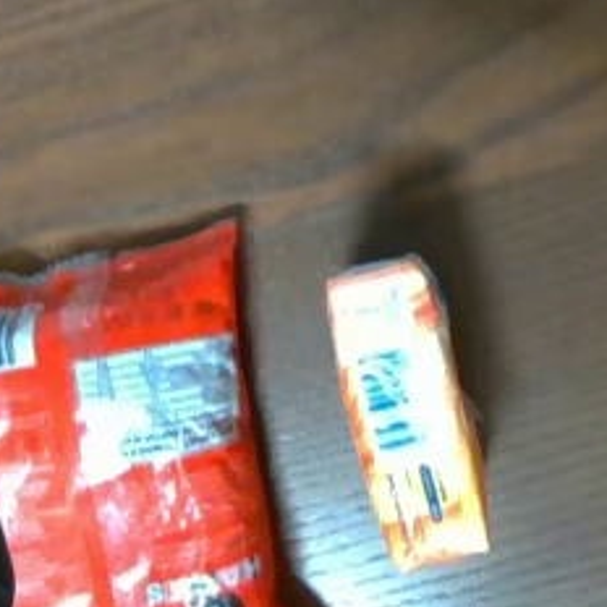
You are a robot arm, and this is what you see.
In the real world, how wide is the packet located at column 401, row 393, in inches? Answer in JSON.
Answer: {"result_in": 1.1}
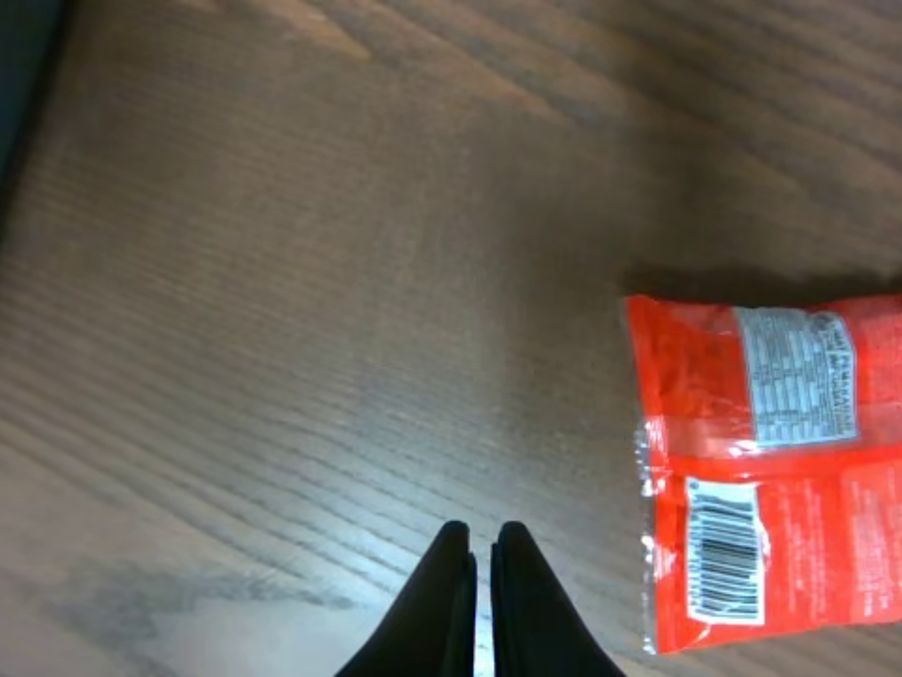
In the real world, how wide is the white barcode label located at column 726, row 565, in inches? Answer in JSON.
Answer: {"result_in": 0.8}
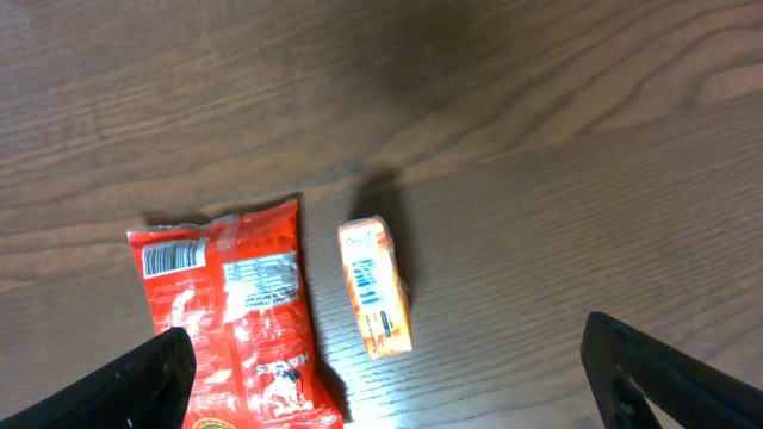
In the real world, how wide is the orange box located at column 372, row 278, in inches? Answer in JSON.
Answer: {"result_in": 1.1}
